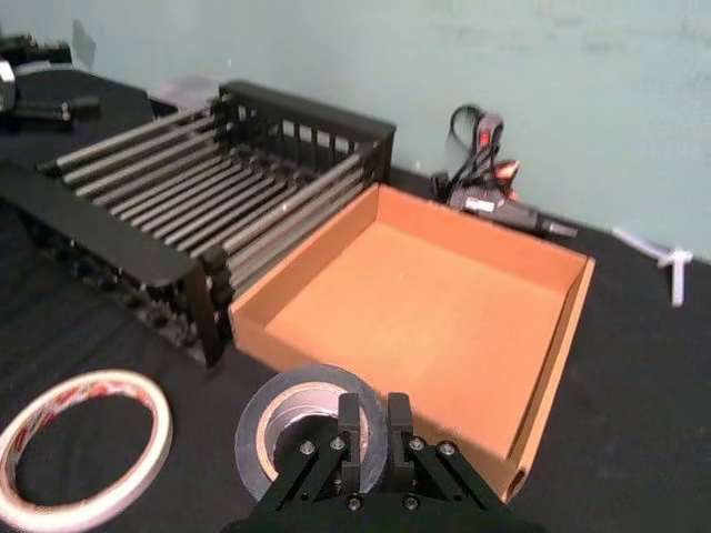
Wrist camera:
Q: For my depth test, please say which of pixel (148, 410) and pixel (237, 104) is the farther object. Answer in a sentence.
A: That's pixel (237, 104).
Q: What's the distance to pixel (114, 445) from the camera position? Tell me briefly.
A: Roughly 25.5 cm from the viewpoint.
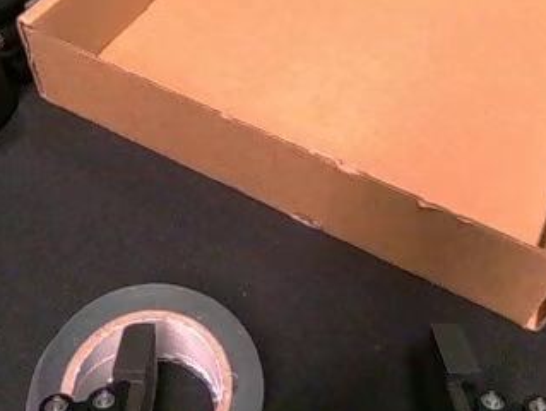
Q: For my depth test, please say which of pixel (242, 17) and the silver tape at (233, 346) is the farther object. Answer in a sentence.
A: That's pixel (242, 17).
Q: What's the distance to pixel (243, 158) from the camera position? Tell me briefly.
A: Roughly 22.4 cm from the viewpoint.
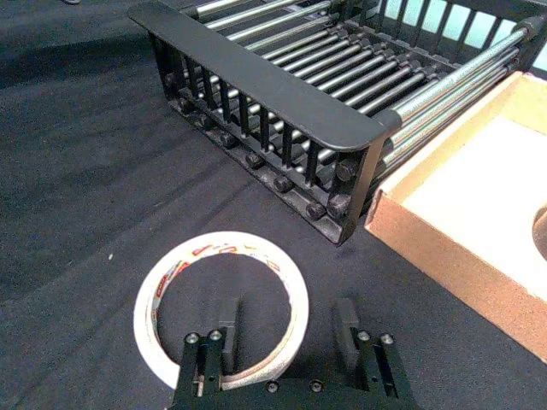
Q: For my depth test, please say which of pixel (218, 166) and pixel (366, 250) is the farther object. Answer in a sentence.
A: That's pixel (218, 166).
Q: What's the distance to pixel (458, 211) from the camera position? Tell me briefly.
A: Roughly 23.3 cm from the viewpoint.
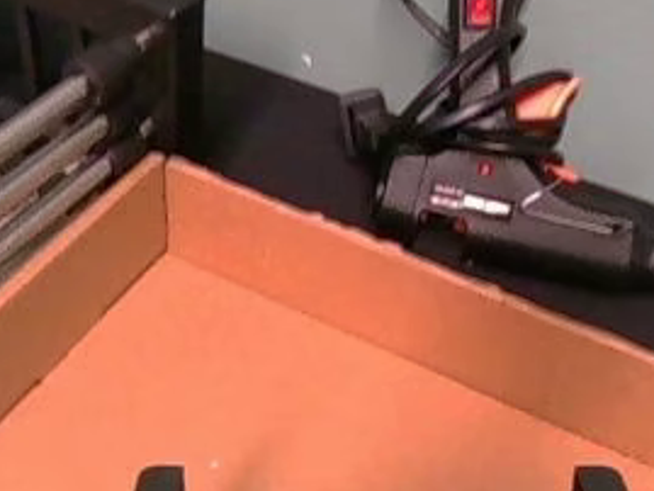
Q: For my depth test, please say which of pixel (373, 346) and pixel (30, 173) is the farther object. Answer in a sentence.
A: That's pixel (373, 346).
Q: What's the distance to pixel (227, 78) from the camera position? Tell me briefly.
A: Roughly 40.8 cm from the viewpoint.
